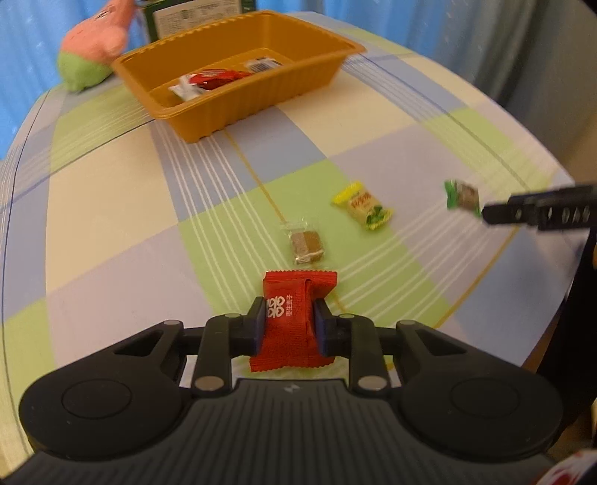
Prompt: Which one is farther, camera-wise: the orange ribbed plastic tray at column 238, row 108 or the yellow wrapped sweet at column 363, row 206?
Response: The orange ribbed plastic tray is more distant.

